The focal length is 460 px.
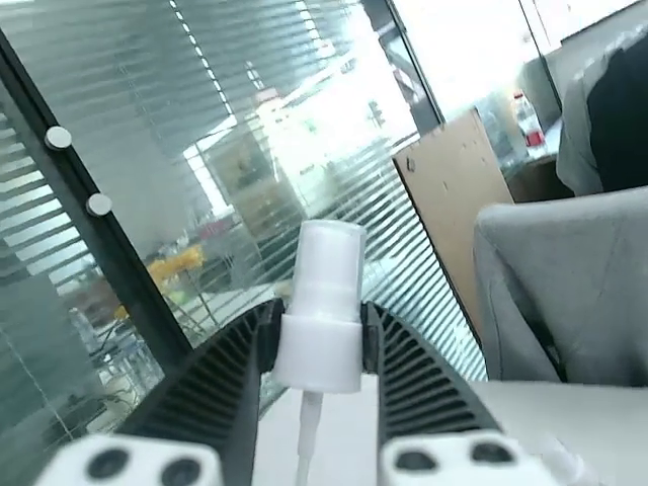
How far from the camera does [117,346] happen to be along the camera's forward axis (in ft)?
2.272

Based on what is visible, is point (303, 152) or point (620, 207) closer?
point (620, 207)

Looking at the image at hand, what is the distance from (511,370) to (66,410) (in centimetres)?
61.8

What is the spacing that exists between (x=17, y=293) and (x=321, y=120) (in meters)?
0.675

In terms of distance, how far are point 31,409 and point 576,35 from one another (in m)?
2.199

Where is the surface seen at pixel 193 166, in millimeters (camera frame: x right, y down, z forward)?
(-252, -139, 827)

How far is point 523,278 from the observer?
0.539 metres

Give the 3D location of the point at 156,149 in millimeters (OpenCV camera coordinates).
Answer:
(-304, -162, 788)

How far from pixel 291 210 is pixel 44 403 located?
1.757ft

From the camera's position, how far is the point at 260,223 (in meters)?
0.903

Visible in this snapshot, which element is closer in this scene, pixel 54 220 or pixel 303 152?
pixel 54 220

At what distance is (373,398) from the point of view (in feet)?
2.287

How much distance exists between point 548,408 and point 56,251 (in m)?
0.677

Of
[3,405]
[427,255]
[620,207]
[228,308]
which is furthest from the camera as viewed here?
[427,255]

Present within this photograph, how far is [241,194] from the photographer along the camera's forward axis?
0.883m

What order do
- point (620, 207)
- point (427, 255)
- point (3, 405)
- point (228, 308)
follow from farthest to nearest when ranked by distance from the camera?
point (427, 255)
point (228, 308)
point (3, 405)
point (620, 207)

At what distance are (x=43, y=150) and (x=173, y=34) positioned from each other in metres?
0.335

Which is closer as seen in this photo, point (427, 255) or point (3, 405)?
point (3, 405)

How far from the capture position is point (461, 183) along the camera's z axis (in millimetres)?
1159

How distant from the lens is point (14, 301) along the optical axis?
2.023ft

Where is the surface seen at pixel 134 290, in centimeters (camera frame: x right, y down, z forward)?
(-30.6, 7.2, 70.4)

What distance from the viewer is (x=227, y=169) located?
0.870m

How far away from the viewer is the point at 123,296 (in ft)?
2.284
